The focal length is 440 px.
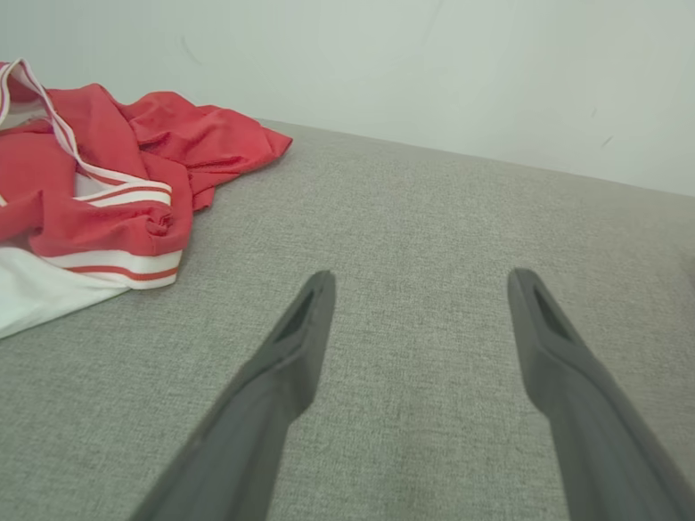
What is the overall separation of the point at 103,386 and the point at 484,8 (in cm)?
56.1

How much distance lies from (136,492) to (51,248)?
0.12 meters

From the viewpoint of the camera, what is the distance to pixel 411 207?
0.32 metres

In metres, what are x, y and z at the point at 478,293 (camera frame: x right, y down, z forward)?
(0.077, 0.019, 0.244)

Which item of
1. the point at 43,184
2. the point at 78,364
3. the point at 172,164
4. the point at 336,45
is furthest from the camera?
the point at 336,45

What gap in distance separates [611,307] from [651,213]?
0.18 m

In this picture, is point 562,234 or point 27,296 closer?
point 27,296

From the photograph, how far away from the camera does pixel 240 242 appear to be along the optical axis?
0.28 meters

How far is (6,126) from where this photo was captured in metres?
0.31

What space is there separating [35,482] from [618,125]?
682 mm

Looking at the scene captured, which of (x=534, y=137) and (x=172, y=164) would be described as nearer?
(x=172, y=164)

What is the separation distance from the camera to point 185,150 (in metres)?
0.33

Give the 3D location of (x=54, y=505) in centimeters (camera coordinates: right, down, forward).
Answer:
(-10.5, 8.8, 16.4)

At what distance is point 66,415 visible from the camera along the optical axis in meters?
0.19

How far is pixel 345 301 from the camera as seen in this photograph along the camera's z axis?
238 millimetres

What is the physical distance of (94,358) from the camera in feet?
0.68

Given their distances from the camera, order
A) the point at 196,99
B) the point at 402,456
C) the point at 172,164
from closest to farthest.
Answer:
the point at 402,456
the point at 172,164
the point at 196,99

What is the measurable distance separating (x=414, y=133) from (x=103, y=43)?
44.1 cm

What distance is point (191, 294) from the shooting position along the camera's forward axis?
0.786 feet

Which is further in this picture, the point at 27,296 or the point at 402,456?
the point at 27,296

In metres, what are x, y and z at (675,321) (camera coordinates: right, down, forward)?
(0.200, 0.037, 0.231)

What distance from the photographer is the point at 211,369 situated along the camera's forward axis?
205 millimetres

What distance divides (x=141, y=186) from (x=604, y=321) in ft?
0.91
